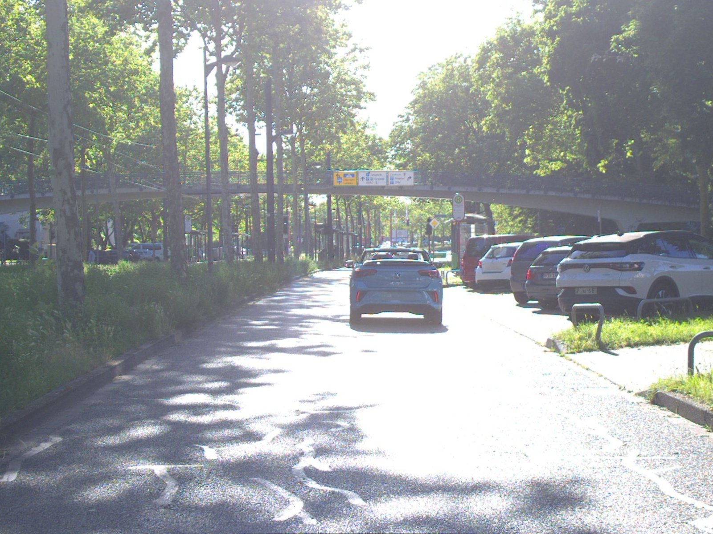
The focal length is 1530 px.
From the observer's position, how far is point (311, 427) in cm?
1263

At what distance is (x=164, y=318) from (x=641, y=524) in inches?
537

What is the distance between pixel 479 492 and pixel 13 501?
282 cm

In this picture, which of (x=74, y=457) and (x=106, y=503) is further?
(x=74, y=457)

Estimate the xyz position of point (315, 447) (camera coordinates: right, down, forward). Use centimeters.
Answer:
(-31, 134, 1142)

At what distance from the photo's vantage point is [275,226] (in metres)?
58.6

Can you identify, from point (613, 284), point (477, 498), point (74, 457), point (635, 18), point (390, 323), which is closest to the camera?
point (477, 498)

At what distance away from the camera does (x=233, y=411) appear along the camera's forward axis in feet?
45.3

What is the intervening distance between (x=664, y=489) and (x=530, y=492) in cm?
84

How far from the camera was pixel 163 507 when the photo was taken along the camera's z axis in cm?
891

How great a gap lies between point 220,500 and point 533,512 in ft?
6.07

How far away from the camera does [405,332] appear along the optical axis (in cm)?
2634

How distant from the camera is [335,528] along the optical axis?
26.9 feet

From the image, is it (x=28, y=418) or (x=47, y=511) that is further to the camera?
(x=28, y=418)

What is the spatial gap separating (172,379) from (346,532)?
8.96m

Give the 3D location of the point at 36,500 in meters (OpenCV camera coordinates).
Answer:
(-1.88, 1.36, 8.97)

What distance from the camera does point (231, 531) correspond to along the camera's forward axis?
8024 mm

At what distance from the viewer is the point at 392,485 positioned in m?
9.60

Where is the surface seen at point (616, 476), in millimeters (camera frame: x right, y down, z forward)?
(1709, 1372, 10057)

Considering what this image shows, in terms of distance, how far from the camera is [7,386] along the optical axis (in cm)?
1196

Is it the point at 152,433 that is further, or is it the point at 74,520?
the point at 152,433

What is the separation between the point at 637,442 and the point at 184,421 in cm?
382

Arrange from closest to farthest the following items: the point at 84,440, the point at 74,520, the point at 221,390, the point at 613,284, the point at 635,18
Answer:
the point at 74,520 → the point at 84,440 → the point at 221,390 → the point at 613,284 → the point at 635,18
